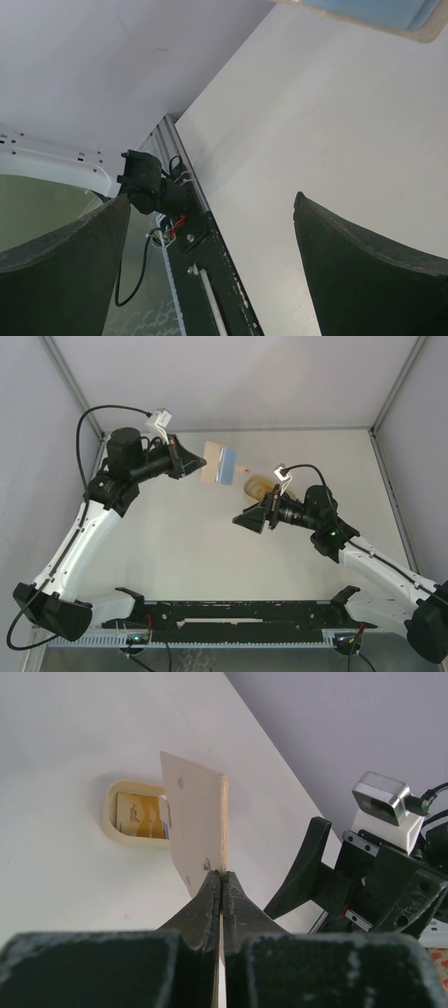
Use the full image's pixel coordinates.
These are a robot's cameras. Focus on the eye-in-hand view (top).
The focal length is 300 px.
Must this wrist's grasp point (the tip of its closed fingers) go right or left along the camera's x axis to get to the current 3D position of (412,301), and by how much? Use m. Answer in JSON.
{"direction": "right", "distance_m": 0.045}

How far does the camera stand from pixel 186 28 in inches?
27.07

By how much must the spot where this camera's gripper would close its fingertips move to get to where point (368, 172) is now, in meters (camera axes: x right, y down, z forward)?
(0.180, -0.012, 0.217)

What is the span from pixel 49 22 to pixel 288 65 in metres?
0.481

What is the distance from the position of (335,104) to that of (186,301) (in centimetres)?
37.9

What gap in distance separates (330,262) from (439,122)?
1.038ft

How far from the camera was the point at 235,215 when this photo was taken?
488 mm

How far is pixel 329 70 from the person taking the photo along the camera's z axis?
476mm

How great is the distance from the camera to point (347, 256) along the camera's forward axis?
0.090 meters

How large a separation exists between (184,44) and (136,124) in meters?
0.241

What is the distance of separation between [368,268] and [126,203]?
104mm

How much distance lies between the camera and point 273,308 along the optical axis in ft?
1.240

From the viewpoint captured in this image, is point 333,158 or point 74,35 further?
point 74,35

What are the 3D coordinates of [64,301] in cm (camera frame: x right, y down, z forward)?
(-4.4, 3.7, 8.2)

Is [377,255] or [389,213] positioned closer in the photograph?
[377,255]

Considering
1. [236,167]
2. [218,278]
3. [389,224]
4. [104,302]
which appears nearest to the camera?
[104,302]

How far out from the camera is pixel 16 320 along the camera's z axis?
0.203 ft

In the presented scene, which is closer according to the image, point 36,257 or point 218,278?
point 36,257

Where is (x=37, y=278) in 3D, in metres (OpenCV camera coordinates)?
(-0.044, 0.026, 0.069)

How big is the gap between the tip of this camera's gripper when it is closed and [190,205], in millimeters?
417

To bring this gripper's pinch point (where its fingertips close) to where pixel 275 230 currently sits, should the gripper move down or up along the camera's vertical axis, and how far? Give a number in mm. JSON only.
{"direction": "down", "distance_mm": 70}

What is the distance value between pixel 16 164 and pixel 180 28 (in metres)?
0.457

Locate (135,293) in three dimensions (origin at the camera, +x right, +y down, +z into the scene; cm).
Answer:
(-16.8, 23.8, 56.4)

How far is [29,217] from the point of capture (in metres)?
0.854

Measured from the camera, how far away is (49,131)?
0.733m

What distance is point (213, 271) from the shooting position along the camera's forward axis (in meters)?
0.469

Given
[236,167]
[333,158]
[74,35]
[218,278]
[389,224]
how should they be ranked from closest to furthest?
[389,224], [333,158], [218,278], [236,167], [74,35]
